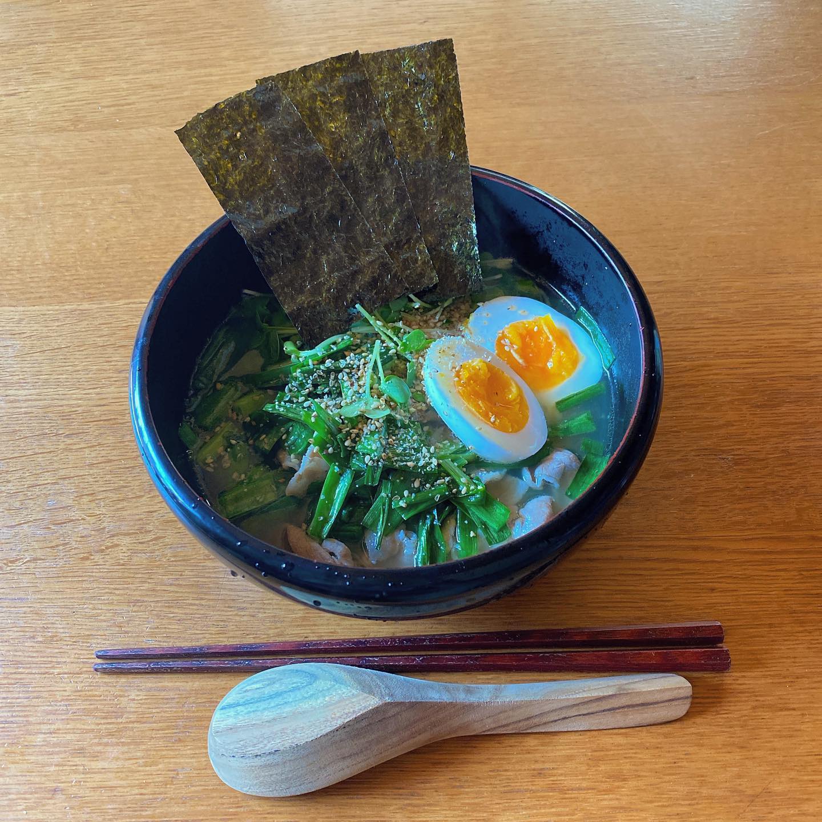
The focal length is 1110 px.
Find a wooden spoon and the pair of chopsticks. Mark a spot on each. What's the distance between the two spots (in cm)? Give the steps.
Wooden spoon: pixel (402, 718), depth ≈ 37.1 cm
Pair of chopsticks: pixel (430, 651), depth ≈ 40.2 cm
Gap in the image plane ≈ 1.9 cm
Depth gap = 40.2 − 37.1 = 3.1 cm
Straight-line distance = √(gap in the image plane² + depth gap²) = √(1.9² + 3.1²) = 3.6 cm
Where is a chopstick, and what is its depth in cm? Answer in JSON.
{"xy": [464, 660], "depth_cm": 39.7}
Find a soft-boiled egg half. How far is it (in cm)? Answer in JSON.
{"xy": [537, 346], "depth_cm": 44.6}
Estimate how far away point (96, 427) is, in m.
0.457
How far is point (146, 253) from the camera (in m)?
0.507
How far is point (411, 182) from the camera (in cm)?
43.3
